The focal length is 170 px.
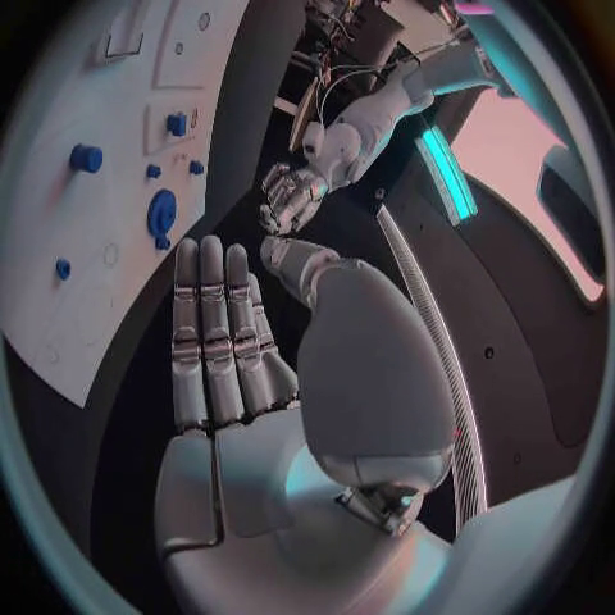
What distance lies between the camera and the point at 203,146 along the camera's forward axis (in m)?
0.24

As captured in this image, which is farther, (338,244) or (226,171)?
(338,244)

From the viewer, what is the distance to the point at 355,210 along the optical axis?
86.77 inches

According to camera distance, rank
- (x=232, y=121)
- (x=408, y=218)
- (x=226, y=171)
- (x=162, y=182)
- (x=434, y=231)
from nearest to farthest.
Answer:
(x=162, y=182), (x=232, y=121), (x=226, y=171), (x=434, y=231), (x=408, y=218)

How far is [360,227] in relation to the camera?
1978 millimetres

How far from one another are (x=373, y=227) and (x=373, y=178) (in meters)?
0.74

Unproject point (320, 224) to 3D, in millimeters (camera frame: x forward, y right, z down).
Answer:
(1587, 177, -639)

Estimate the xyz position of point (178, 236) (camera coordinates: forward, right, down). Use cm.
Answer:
(28.8, -25.2, -11.7)

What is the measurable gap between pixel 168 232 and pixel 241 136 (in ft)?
1.02

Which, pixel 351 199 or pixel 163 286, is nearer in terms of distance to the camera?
pixel 163 286

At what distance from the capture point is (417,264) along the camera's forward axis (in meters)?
1.63

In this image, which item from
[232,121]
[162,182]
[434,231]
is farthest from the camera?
[434,231]

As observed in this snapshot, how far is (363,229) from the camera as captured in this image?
196.5 centimetres

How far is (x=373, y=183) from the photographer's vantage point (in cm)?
233.1

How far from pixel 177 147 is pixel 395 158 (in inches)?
112.74

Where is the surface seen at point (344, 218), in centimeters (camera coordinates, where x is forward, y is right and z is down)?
(190.3, 48.9, -84.4)

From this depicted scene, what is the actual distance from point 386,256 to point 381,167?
127.0cm

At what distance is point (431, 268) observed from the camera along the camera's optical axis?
58.04 inches

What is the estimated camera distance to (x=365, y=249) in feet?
5.67

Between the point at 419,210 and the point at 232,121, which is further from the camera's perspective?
the point at 419,210

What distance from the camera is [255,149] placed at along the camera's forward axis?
0.54m

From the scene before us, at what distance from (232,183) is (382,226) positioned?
2.45 metres

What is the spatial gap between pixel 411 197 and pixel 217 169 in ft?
7.98
